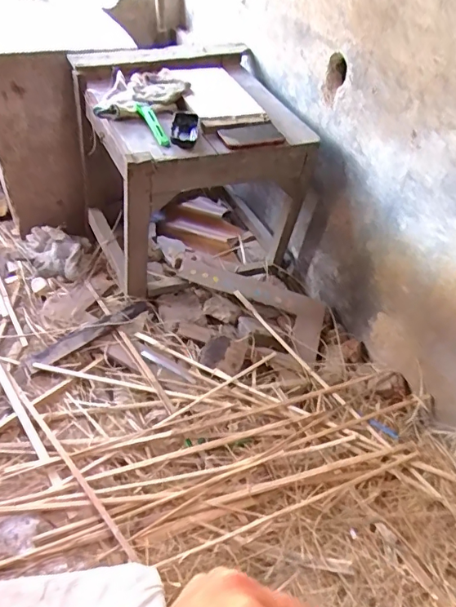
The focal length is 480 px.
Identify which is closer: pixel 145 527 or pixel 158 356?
pixel 145 527

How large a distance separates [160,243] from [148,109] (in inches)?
19.32

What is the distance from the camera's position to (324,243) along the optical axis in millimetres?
1237

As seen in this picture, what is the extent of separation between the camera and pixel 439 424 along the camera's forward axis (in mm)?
1029

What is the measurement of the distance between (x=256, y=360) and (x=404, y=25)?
2.322 feet

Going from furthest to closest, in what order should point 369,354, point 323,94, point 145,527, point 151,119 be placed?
point 369,354 > point 323,94 > point 151,119 > point 145,527

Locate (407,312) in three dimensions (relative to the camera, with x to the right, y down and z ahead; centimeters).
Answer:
(39.2, 2.1, 105.0)

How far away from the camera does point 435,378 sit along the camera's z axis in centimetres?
102.8

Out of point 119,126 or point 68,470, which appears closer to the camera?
point 68,470

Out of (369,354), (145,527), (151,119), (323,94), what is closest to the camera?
(145,527)

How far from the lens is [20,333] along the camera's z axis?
3.522 ft

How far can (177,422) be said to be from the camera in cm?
94.7

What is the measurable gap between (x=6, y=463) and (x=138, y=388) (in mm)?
278

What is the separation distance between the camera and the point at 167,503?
83.9 centimetres

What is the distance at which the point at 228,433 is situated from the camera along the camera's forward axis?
96.6 cm

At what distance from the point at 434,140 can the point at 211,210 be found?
2.571ft

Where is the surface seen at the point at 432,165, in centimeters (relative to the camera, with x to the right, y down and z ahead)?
(37.2, -25.2, 87.4)

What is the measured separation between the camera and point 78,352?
1.036 m

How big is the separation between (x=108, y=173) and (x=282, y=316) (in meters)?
0.558

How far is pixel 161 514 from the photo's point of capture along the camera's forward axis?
82.7 cm

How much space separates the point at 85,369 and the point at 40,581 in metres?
0.482

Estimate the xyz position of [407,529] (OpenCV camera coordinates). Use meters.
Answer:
(0.322, 0.407, 0.863)
